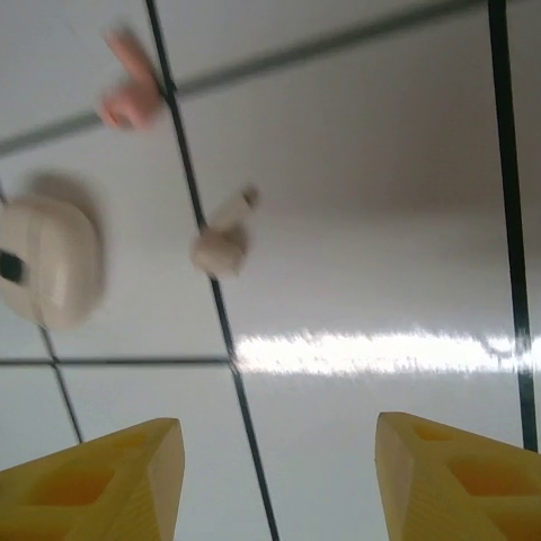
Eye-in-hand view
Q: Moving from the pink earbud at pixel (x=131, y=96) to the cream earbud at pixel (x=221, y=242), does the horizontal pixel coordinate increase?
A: Yes
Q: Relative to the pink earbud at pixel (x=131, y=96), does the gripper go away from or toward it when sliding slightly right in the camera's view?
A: Away from
